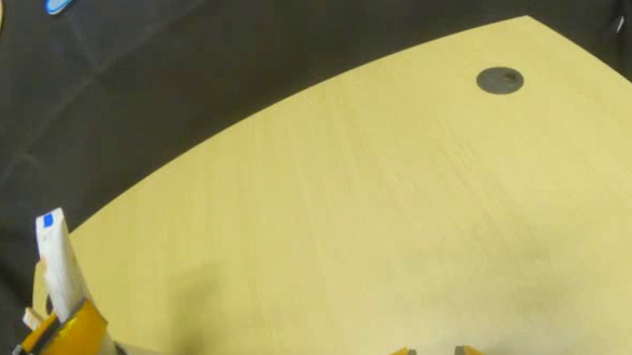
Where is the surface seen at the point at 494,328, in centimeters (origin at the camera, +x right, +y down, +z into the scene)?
(12.8, 12.6, 21.6)

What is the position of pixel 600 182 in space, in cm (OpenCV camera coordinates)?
(25.3, -0.5, 24.9)

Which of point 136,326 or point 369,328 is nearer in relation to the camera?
point 369,328

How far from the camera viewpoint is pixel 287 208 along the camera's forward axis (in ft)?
1.253

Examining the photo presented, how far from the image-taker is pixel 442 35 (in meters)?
0.581

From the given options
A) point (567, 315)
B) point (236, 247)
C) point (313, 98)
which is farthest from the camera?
point (313, 98)

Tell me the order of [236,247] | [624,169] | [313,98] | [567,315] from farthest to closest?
[313,98], [236,247], [624,169], [567,315]

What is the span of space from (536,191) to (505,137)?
8.1 centimetres

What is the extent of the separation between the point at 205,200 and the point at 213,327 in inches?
7.41

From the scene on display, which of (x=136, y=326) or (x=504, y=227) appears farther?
(x=136, y=326)

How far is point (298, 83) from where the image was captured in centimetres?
61.3

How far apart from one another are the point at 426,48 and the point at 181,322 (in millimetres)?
518

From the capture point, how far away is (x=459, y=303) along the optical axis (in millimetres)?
241

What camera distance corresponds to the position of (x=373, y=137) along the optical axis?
0.398m

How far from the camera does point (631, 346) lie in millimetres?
153

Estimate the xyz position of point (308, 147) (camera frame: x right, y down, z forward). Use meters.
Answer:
(-0.009, -0.042, 0.430)

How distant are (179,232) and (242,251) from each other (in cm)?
11.6

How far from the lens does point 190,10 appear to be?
1.556 ft

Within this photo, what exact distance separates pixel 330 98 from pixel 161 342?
1.337 feet

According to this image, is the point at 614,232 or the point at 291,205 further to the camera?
the point at 291,205

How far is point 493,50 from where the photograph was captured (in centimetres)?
42.9

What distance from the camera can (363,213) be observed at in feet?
1.108

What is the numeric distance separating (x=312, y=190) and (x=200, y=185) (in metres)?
0.183
